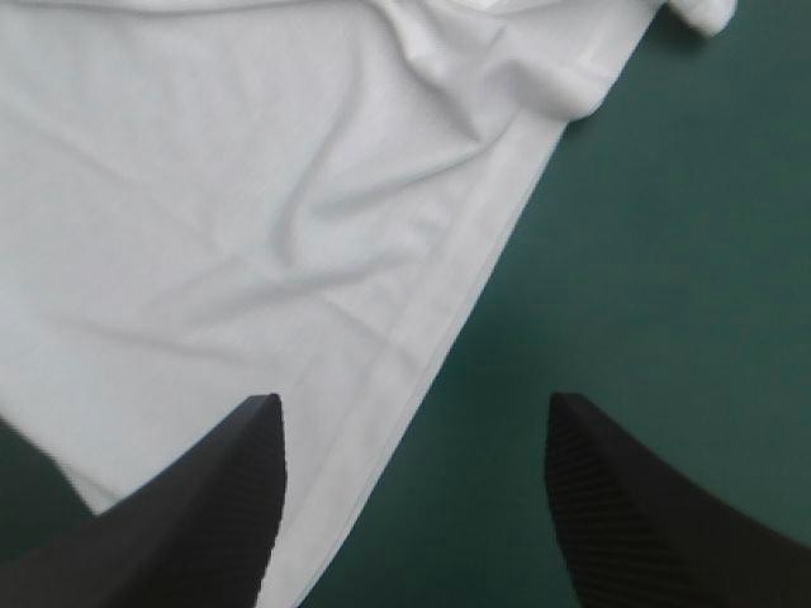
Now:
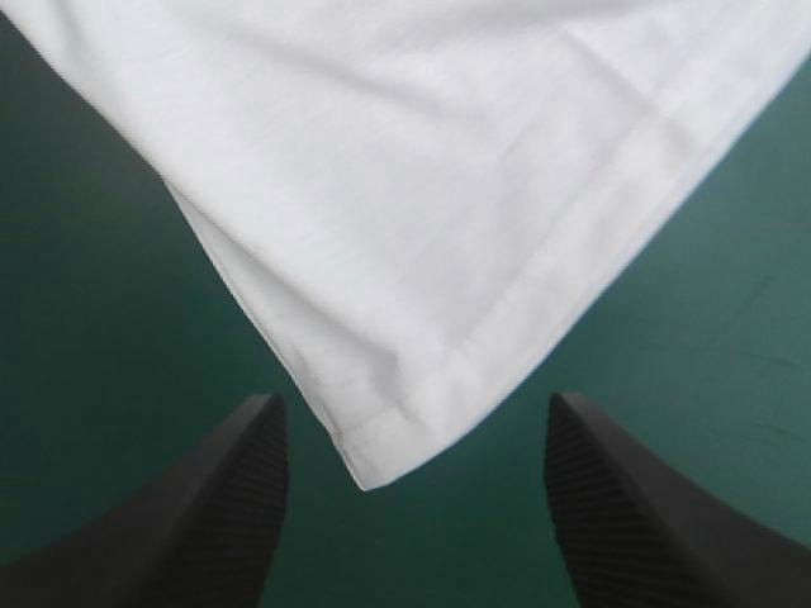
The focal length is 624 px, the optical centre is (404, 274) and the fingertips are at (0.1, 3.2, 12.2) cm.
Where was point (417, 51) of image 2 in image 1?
[220, 324]
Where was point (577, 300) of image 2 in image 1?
[364, 486]
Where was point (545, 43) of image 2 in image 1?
[310, 307]
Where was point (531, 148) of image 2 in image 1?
[313, 379]
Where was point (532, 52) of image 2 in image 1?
[302, 314]
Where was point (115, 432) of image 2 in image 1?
out of view
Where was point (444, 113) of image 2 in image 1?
[246, 362]
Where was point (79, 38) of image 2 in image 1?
out of view
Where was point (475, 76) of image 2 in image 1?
[265, 335]
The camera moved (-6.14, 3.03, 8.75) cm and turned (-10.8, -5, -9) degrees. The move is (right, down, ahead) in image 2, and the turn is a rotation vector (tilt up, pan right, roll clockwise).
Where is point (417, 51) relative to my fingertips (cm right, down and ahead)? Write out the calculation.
Match in image 1: (220, 324)
Lens distortion: small
With the camera's turn undone = (220, 324) rotated by (10.8, 5, 9) degrees = (280, 182)
Parallax in x = 280 - 417 = -137 px
Pixels from centre = 280 - 404 = -124 px
Depth = (focal length * move right - pixels from centre * move ahead) / parallax = (624 * (-6.14) - (-124) * 8.75) / (-137) = (-3831.36 - (-1085)) / (-137) = -2746.36 / (-137) = 20.0 cm
Right of the camera = (x - centre x) * depth / focal length = (417 - 404) * 20.0 / 624 = 0.4 cm
Down from the camera = (y - centre y) * depth / focal length = (51 - 274) * 20.0 / 624 = -7.1 cm
From the fingertips = (right, down, depth) - fingertips = (0.4, -7.1, 20.0) - (0.1, 3.2, 12.2) = (0.3, -10.3, 7.8) cm
Between the fingers? no
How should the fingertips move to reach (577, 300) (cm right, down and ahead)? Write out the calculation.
Match in image 1: (364, 486)
Lens distortion: small
With the camera's turn undone = (364, 486) rotated by (10.8, 5, 9) degrees = (397, 357)
Parallax in x = 397 - 577 = -180 px
Pixels from centre = 397 - 404 = -7 px
Depth = (focal length * move right - pixels from centre * move ahead) / parallax = (624 * (-6.14) - (-7) * 8.75) / (-180) = (-3831.36 - (-61.25)) / (-180) = -3770.11 / (-180) = 20.9 cm
Right of the camera = (x - centre x) * depth / focal length = (577 - 404) * 20.9 / 624 = 5.8 cm
Down from the camera = (y - centre y) * depth / focal length = (300 - 274) * 20.9 / 624 = 0.9 cm
From the fingertips = (right, down, depth) - fingertips = (5.8, 0.9, 20.9) - (0.1, 3.2, 12.2) = (5.7, -2.3, 8.7) cm
Between the fingers? no
